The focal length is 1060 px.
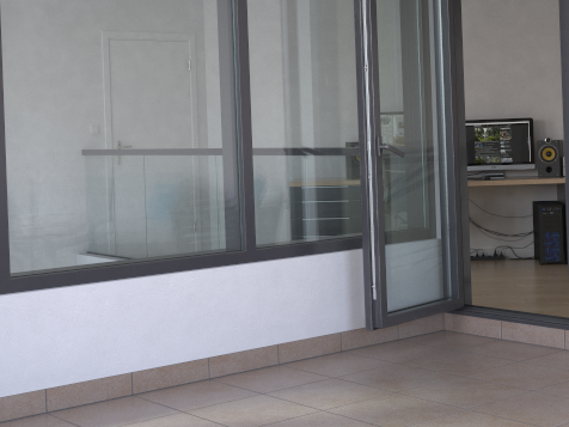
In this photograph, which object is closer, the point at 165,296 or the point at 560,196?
the point at 165,296

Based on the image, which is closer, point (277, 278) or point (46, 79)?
point (46, 79)

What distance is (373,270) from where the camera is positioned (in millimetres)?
5174

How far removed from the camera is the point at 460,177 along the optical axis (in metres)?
5.81

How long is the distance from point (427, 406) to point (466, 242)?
1757 mm

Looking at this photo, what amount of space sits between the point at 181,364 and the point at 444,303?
1521mm

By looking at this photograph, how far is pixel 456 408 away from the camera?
4215 mm

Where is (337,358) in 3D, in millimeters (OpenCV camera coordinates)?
(261, 704, 5239)

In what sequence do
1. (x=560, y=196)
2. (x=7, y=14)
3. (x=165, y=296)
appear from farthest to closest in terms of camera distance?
(x=560, y=196)
(x=165, y=296)
(x=7, y=14)

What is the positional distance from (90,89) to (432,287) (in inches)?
83.5

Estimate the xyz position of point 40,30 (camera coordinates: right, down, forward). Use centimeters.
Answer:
(-102, -76, 438)

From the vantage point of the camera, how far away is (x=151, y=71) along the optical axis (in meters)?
4.72

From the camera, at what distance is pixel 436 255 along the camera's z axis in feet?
18.4

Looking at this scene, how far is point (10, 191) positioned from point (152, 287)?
0.77m

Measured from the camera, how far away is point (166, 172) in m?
4.79

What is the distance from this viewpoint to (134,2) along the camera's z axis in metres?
4.65

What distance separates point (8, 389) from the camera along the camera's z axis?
430cm

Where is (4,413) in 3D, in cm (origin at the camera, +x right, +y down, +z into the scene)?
(-111, 79, 429)

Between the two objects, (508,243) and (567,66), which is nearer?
(567,66)

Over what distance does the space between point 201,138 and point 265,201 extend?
48cm

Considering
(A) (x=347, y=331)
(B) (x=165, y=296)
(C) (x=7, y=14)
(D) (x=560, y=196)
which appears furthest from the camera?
(D) (x=560, y=196)

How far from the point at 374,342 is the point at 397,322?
307 mm

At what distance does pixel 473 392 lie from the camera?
4.45 metres
